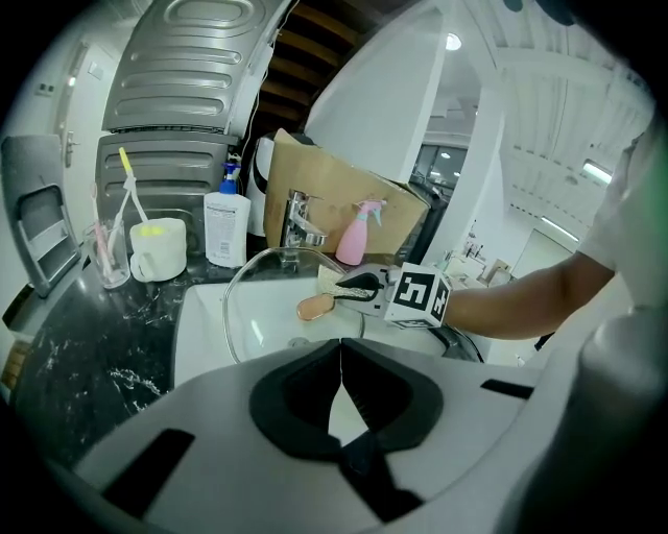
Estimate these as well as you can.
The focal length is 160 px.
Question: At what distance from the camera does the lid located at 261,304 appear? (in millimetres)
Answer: Approx. 328 mm

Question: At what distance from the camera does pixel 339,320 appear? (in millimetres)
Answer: Approx. 392 mm

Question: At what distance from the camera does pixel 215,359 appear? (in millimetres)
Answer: Approx. 198 mm

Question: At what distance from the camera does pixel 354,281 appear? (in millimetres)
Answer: Approx. 314 mm

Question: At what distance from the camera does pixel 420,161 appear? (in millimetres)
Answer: Approx. 4622 mm

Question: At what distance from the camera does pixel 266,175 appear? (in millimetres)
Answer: Approx. 1033 mm

